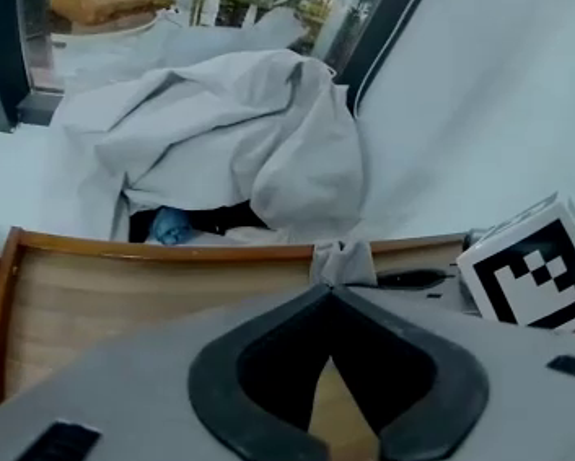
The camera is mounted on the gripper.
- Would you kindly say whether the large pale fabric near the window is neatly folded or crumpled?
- It is crumpled.
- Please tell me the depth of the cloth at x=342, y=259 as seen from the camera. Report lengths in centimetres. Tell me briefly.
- It's roughly 22.4 centimeters from the lens.
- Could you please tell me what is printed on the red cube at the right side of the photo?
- The cube is white, with a black-and-white marker pattern.
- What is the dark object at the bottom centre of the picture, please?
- It is the pair of dark jaws of the gripper.
